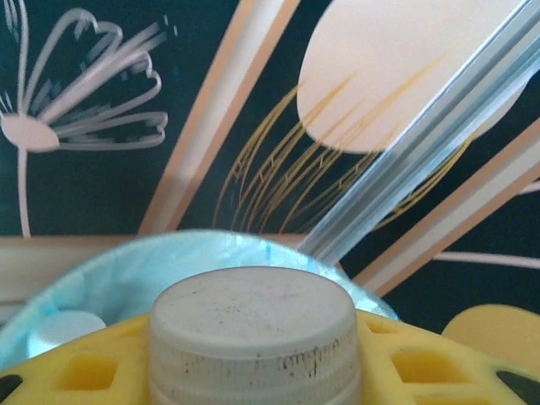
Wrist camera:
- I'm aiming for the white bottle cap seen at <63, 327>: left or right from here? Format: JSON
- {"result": "left"}
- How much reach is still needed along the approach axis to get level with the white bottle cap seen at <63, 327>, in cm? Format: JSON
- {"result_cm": 5.3}
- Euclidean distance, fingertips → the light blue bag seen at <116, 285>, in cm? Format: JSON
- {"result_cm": 13.7}
